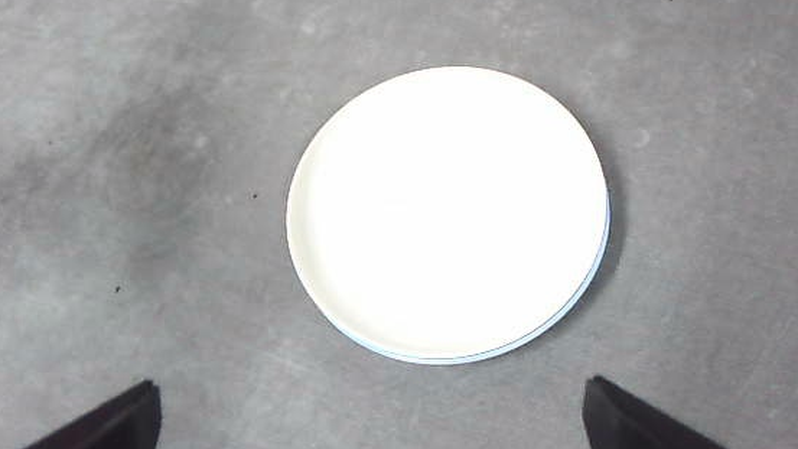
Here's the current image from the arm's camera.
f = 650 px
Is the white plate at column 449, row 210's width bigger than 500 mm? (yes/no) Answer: No.
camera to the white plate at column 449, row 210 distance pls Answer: Roughly 445 mm.
